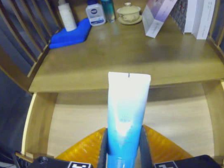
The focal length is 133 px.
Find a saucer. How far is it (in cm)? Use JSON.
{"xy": [128, 23], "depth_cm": 42.7}
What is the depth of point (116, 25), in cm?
45.8
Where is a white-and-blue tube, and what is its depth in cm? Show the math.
Position in the image: (125, 119)
Edges: (107, 122), (142, 122)
Size in pixels = 142 - 107 = 35 px
Real size ~ 3.3 cm
Distance from the camera = focal length * real size / size in pixels = 133 * 3.3 / 35 = 12.5 cm
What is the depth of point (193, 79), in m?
0.265
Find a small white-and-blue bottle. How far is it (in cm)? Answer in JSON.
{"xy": [95, 13], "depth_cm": 41.5}
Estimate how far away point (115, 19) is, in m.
0.485
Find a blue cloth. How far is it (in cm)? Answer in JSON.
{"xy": [70, 36], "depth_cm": 40.6}
